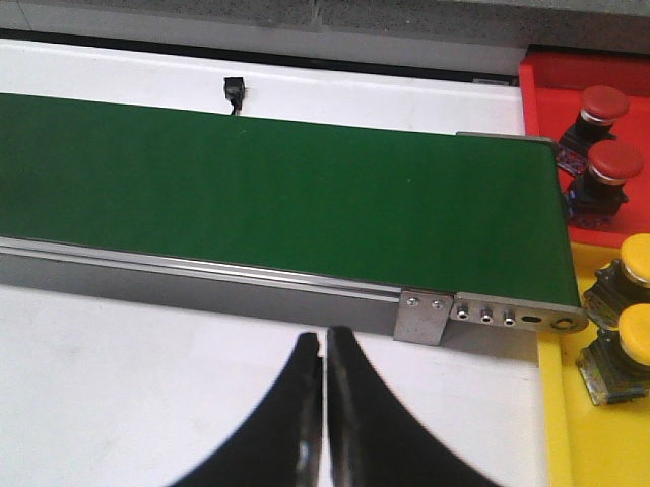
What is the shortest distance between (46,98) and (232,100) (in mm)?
175

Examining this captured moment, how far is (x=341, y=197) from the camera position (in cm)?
36.4

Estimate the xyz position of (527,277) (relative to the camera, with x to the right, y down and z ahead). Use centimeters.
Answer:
(13.1, 2.9, 31.9)

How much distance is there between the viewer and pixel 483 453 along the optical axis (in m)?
0.322

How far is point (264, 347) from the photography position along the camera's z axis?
370mm

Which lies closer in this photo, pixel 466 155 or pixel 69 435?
pixel 69 435

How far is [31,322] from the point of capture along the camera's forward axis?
1.269ft

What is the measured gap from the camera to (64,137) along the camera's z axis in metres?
0.410

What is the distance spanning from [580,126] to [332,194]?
0.231 m

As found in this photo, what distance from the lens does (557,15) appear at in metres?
0.473

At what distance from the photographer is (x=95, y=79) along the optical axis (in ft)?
1.882

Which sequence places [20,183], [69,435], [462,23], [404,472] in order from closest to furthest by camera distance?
[404,472] → [69,435] → [20,183] → [462,23]

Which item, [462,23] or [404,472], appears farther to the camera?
[462,23]

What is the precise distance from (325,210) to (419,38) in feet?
0.871

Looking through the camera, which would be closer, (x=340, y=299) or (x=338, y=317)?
(x=340, y=299)

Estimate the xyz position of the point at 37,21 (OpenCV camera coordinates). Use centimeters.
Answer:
(-34.4, -25.4, 60.9)

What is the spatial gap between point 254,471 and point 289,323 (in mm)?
321

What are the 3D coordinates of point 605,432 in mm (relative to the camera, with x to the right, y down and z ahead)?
(183, 130, 325)

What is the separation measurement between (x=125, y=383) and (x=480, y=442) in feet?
0.804

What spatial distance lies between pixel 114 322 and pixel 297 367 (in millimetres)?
334

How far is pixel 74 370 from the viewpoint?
14.24 inches

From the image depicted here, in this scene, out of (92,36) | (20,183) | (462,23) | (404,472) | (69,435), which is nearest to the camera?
(404,472)

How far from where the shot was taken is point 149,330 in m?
0.380
